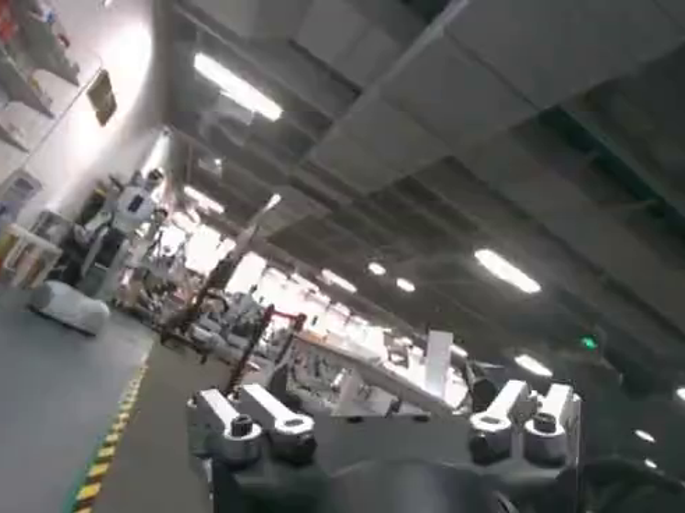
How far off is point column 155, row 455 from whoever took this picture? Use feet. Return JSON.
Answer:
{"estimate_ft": 7.7}
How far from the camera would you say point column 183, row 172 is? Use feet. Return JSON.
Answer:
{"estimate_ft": 31.4}
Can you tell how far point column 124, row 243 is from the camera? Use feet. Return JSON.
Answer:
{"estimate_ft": 16.9}
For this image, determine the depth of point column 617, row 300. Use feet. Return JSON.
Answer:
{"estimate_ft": 20.3}
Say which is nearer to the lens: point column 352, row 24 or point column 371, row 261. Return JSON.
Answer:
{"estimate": "point column 352, row 24"}
